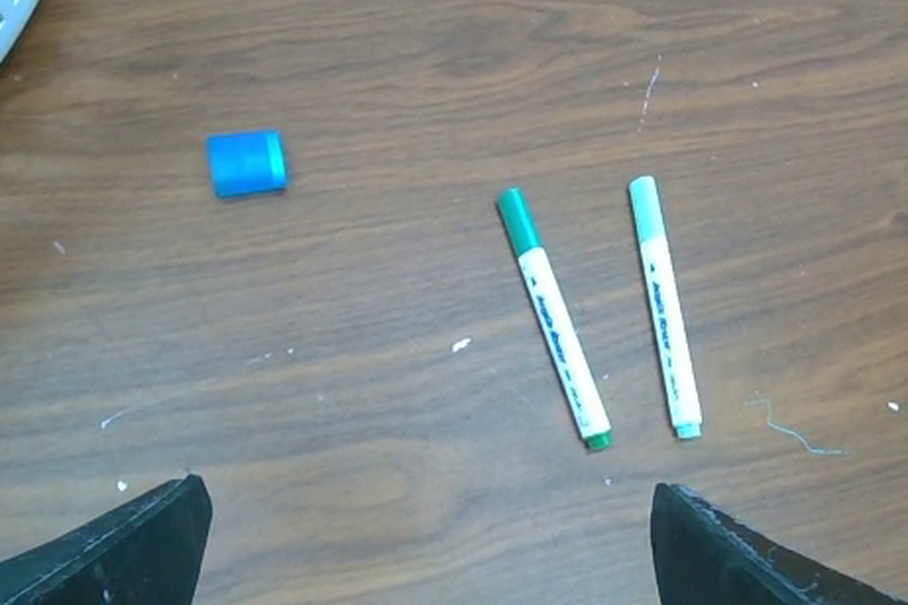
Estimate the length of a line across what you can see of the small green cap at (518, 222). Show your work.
True size: about 2.9 cm
Endpoints: (508, 191), (528, 251)
Size in the image = sqrt((528 - 508)^2 + (251 - 191)^2) = 63 px
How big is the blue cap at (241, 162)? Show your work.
True size: about 3.0 cm
Endpoints: (211, 168), (283, 156)
Size in the image = sqrt((283 - 211)^2 + (168 - 156)^2) = 73 px
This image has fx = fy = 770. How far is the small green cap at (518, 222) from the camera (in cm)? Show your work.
Depth = focal length * true size / size in the image = 770 * 2.9 / 63 = 35.4 cm
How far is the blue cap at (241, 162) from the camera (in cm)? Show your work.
Depth = focal length * true size / size in the image = 770 * 3.0 / 73 = 31.6 cm
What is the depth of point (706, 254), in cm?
36.6
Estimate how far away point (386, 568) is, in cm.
31.5
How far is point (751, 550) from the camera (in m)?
0.108
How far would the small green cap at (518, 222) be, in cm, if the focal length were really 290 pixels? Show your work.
Depth = focal length * true size / size in the image = 290 * 2.9 / 63 = 13.3 cm
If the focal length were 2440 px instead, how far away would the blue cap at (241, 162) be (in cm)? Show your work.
Depth = focal length * true size / size in the image = 2440 * 3.0 / 73 = 100.3 cm
